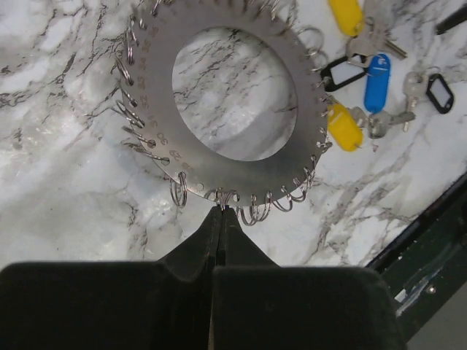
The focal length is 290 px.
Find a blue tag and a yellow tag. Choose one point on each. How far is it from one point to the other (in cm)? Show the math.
Blue tag: at (380, 67), depth ≈ 24.0 cm
Yellow tag: at (343, 127), depth ≈ 24.1 cm
Difference in the image plane ≈ 6.0 cm
Depth difference = 24.1 - 24.0 = 0.1 cm
Total distance = √(difference in the image plane² + depth difference²) = √(6.0² + 0.1²) = 6.0 cm
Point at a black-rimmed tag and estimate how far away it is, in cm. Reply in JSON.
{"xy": [440, 94], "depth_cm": 27.1}
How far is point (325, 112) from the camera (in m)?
0.212
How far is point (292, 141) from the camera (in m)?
0.208
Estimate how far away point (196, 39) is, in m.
0.188
